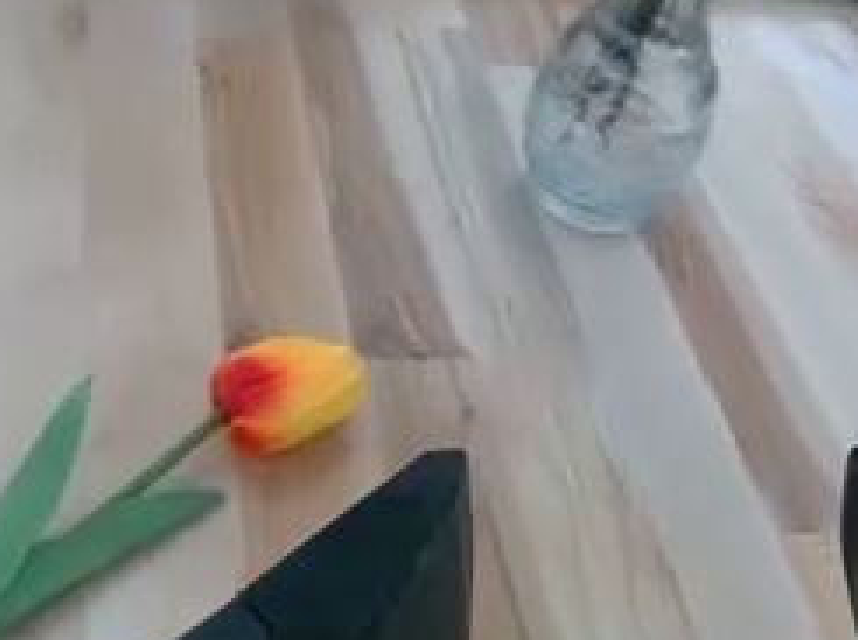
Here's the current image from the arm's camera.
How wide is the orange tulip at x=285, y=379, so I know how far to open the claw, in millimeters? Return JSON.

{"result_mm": 45}

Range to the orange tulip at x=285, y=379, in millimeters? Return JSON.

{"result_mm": 347}

